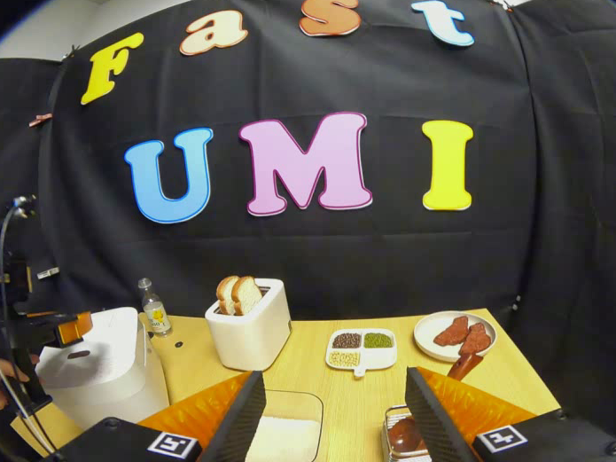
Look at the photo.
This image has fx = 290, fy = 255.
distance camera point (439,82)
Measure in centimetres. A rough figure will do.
Around 70 cm.
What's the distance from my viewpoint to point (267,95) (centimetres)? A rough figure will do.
Around 74 cm.
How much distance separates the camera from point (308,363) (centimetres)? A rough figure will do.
Around 57 cm.
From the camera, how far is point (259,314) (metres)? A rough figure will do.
Around 0.54 m.
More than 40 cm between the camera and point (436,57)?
Yes.
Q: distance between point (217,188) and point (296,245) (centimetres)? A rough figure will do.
Around 30 cm.
